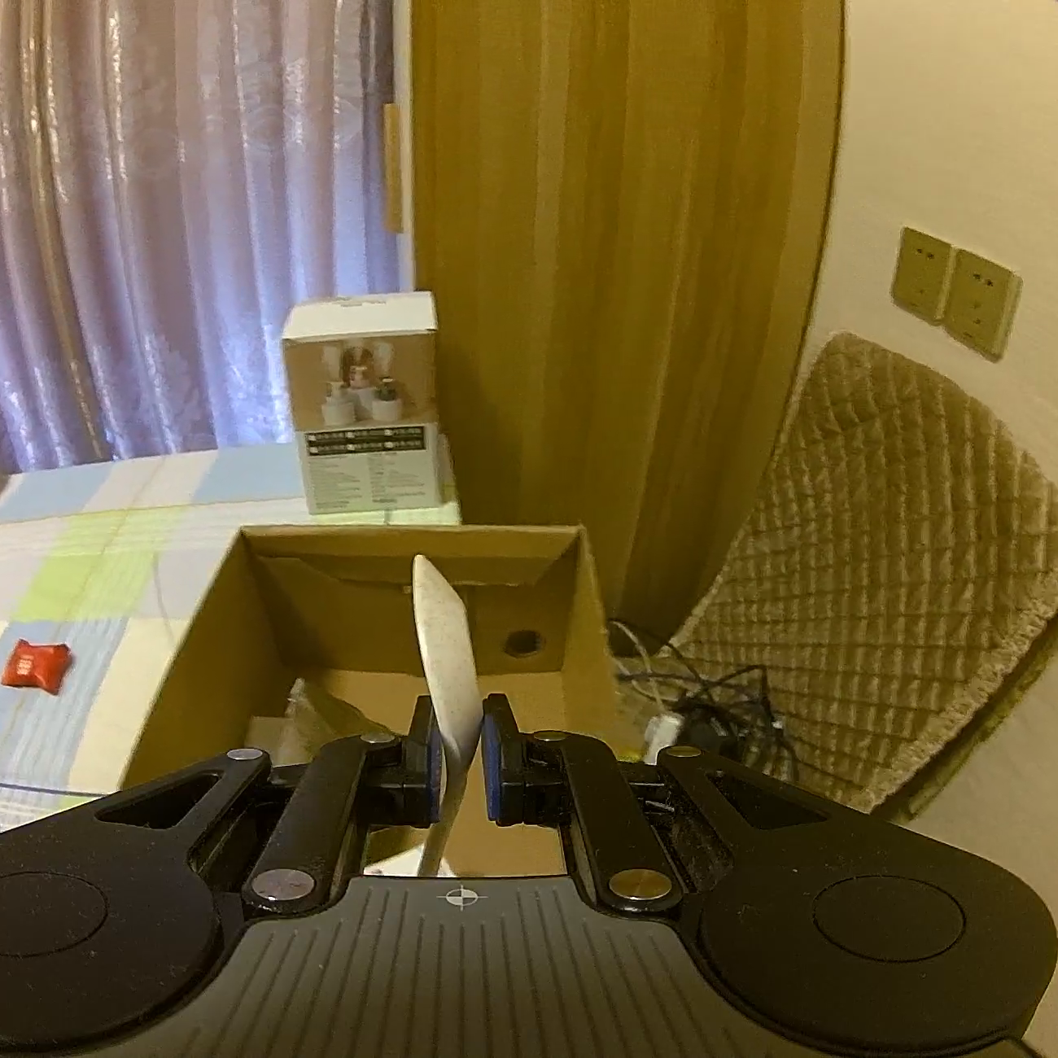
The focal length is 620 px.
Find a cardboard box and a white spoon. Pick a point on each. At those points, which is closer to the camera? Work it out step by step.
Cardboard box: pixel (360, 358), depth ≈ 49.3 cm
White spoon: pixel (460, 659), depth ≈ 11.8 cm
Depths: 11.8 < 49.3
Closer: white spoon
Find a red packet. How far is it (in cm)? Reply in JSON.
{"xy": [30, 666], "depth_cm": 41.5}
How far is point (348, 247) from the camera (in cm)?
129.3
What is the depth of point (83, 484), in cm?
65.1
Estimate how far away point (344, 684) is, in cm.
43.0
